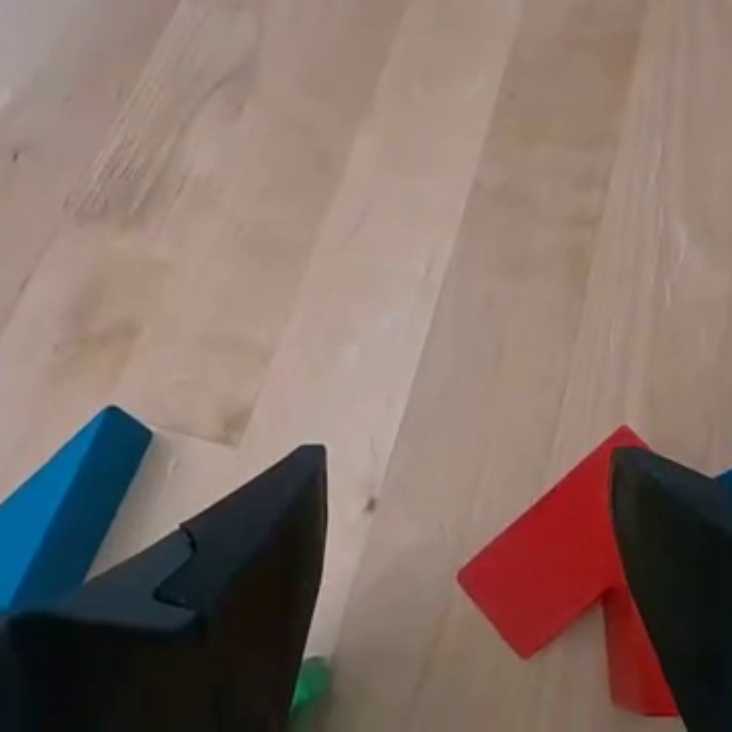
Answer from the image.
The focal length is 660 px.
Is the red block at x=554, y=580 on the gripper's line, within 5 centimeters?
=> No.
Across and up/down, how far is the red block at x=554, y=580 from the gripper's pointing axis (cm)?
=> You'd move 3.1 centimeters right and 6.0 centimeters down.
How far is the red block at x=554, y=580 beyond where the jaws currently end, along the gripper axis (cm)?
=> The red block at x=554, y=580 is 5.5 centimeters ahead.
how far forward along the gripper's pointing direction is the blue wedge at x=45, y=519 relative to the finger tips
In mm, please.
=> The blue wedge at x=45, y=519: 53 millimeters.
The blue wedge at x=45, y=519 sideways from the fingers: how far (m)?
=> About 0.105 meters left, I think.
